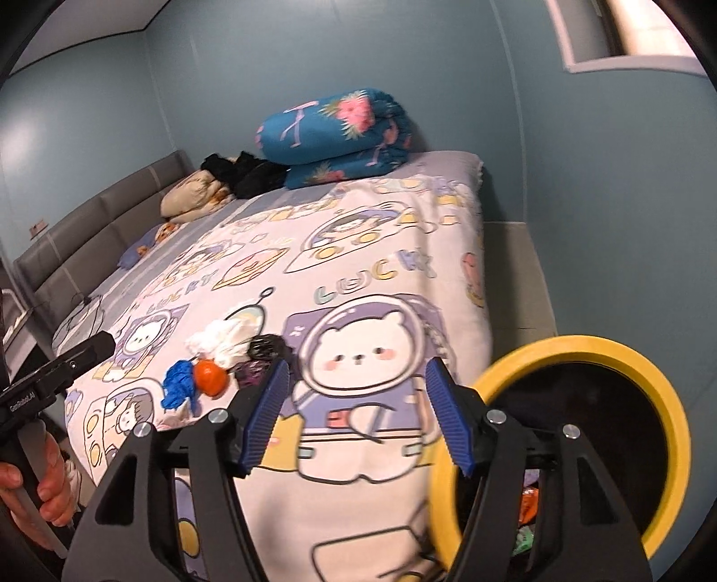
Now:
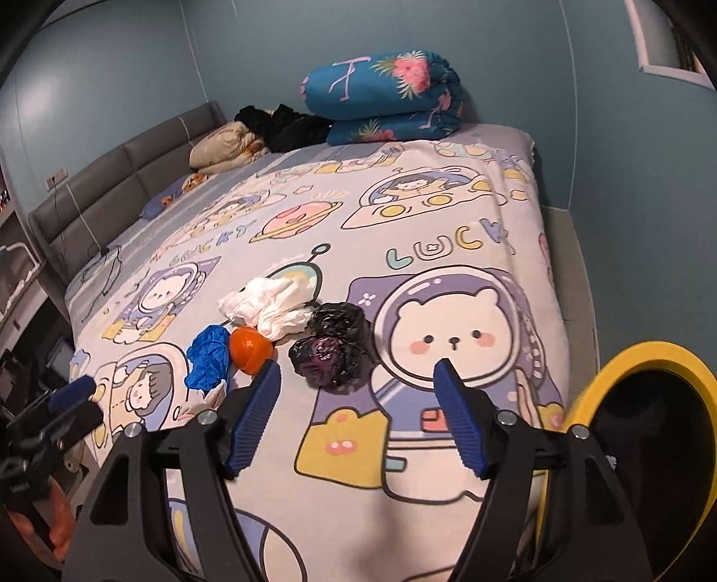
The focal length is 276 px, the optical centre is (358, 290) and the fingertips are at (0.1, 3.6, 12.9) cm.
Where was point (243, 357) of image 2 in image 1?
[203, 381]
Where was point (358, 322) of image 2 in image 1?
[278, 348]
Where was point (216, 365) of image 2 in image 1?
[184, 390]
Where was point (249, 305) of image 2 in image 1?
[208, 342]
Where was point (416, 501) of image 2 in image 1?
[320, 481]
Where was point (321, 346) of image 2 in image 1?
[253, 367]
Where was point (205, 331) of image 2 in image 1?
[175, 365]
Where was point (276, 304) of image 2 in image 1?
[228, 340]
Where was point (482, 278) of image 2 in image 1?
[390, 303]
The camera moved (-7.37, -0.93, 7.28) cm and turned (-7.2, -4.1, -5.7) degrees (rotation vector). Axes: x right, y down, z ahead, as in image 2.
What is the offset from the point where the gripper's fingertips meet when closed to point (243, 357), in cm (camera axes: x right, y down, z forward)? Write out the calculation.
Match in image 1: (203, 381)
Lens distortion: too large to triangulate
Estimated depth ≈ 27.7 cm
Right of the camera ≈ -12.5 cm
Down from the camera ≈ 7.2 cm
From the fingertips = (right, down, depth) - fingertips = (-12.5, 7.2, 27.7) - (0.1, 3.6, 12.9) = (-12.6, 3.6, 14.8) cm
Between the fingers? no
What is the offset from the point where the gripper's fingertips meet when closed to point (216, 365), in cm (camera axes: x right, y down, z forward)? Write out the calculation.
Match in image 1: (184, 390)
Lens distortion: too large to triangulate
Estimated depth ≈ 26.8 cm
Right of the camera ≈ -15.6 cm
Down from the camera ≈ 8.3 cm
From the fingertips = (right, down, depth) - fingertips = (-15.6, 8.3, 26.8) - (0.1, 3.6, 12.9) = (-15.7, 4.7, 13.9) cm
Between the fingers? no
